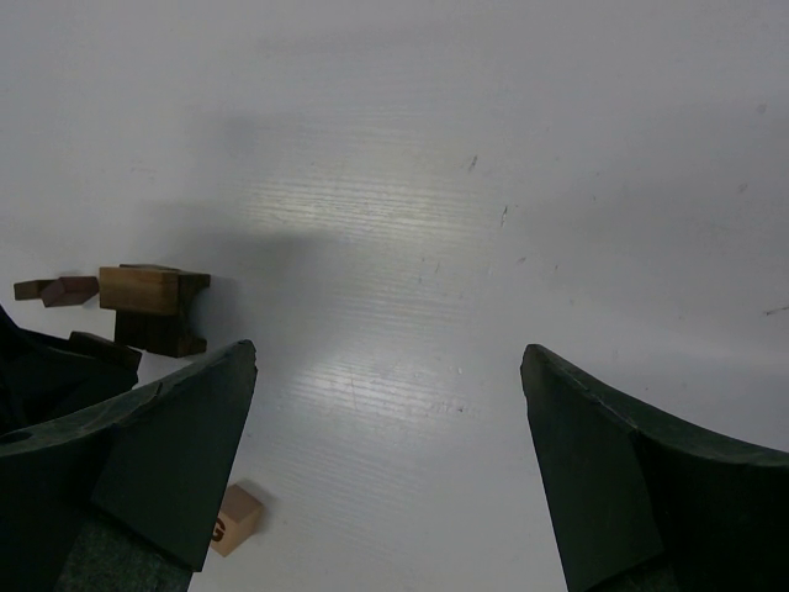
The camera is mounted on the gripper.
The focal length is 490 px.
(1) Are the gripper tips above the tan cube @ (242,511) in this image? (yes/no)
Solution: Yes
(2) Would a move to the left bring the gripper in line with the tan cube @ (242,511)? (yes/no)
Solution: Yes
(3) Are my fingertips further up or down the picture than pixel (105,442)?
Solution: Up
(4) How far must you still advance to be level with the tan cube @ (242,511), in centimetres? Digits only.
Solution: 1.8
